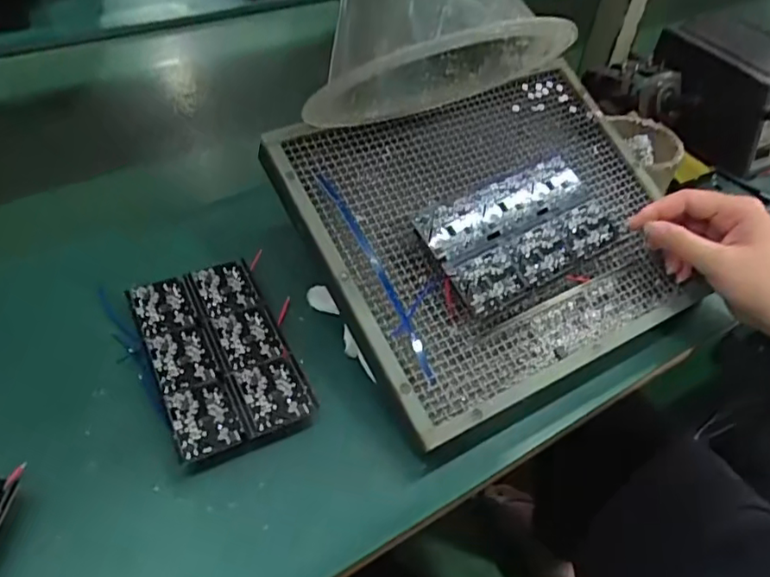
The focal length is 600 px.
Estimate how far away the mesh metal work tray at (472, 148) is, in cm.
45.4
